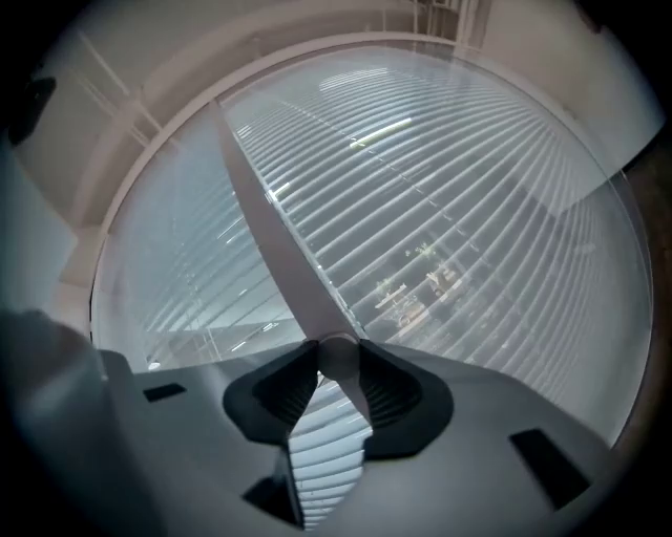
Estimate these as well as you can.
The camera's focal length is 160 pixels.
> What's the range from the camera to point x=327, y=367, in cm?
10.6
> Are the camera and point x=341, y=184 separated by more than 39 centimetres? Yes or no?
no
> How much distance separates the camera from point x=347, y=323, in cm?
11.6
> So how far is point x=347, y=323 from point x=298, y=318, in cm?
3.8
